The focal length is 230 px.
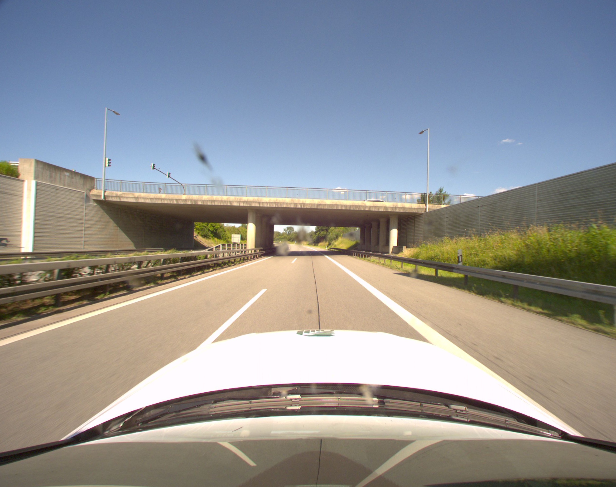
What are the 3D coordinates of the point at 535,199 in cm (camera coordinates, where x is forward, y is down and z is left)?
(1251, -229, -1213)

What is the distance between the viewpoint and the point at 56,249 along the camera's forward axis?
64.8 feet

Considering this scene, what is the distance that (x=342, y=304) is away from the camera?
19.3ft

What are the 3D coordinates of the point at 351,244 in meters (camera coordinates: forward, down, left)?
(53.21, 0.46, -8.99)

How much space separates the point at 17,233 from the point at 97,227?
598 centimetres

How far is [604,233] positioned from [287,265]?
1576cm

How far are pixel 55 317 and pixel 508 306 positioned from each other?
10.4 meters

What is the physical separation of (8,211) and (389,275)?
1066 inches

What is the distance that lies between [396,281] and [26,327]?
1008 centimetres

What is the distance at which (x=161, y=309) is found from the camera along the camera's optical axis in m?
5.84

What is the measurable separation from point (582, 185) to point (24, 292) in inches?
765

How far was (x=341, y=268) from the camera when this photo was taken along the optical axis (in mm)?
14281

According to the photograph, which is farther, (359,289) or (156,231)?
(156,231)

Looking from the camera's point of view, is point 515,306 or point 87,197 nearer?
point 515,306

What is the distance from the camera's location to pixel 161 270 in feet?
30.3

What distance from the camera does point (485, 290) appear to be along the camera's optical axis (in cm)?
739

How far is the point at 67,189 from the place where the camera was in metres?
20.4

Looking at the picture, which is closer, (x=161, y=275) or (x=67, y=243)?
(x=161, y=275)

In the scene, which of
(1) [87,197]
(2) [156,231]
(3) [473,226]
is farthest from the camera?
(2) [156,231]

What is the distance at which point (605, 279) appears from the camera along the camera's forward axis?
7018mm

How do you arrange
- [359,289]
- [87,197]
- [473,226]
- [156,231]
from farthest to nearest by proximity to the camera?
[156,231]
[87,197]
[473,226]
[359,289]

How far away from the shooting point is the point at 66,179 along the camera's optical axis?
20.4m

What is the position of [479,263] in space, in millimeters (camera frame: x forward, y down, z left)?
(12423, 1159, -8991)
